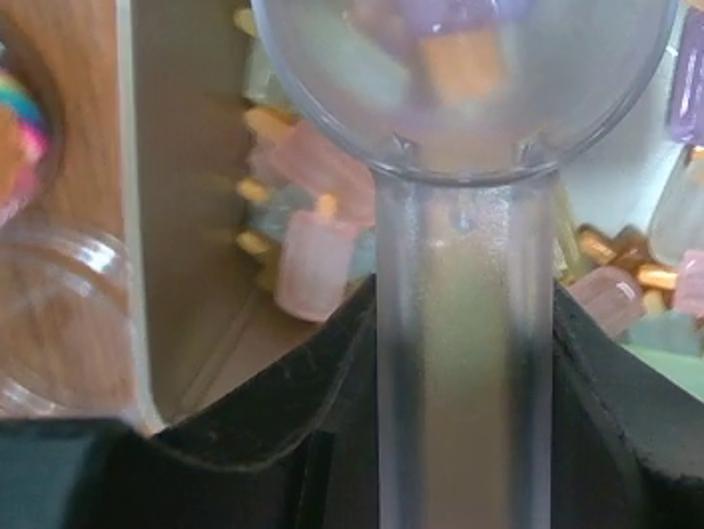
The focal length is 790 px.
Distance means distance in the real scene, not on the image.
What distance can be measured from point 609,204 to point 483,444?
7.0cm

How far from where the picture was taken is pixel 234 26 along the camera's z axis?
154 millimetres

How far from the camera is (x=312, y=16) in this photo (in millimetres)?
106

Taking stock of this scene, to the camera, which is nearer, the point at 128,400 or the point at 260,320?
the point at 260,320

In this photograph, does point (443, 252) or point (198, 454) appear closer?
point (198, 454)

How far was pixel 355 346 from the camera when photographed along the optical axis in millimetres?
109

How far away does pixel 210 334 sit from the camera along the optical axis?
175 millimetres

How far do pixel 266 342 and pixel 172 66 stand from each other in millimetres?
75

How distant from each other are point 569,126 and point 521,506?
0.056 metres

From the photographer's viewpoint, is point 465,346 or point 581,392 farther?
point 465,346

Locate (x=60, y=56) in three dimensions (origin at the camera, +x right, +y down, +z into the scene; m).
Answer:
(-0.066, -0.048, 0.187)

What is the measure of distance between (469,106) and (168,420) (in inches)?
3.49

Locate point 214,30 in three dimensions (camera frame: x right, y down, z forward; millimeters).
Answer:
(-25, -43, 146)

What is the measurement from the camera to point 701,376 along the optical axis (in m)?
0.171

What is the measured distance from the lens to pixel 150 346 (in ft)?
0.494

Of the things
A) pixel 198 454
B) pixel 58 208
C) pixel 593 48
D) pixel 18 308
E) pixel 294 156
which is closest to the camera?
pixel 198 454

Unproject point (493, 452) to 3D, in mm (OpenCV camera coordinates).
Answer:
(21, 27, 114)

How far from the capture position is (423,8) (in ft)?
0.344

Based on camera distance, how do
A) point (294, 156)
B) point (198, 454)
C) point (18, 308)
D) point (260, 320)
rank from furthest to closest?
point (18, 308) > point (260, 320) > point (294, 156) > point (198, 454)

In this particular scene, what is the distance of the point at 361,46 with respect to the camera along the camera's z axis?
106 millimetres

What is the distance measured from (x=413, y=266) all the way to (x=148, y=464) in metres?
0.072

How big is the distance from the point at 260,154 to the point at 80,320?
3.46 inches

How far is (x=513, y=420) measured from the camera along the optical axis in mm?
114
